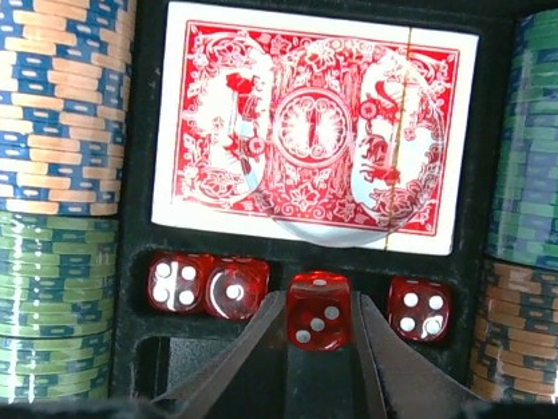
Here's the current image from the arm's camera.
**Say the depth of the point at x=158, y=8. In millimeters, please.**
Looks like 159 millimeters.

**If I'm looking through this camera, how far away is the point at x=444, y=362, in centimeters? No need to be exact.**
I'd estimate 15 centimeters.

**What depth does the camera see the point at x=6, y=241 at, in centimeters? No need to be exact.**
Looks like 14 centimeters.

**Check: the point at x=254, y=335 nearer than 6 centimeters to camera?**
No.

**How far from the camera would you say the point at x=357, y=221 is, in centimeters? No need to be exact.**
About 15 centimeters.

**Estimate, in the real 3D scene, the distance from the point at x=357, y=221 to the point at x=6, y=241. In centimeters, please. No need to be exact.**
Roughly 10 centimeters in a straight line.

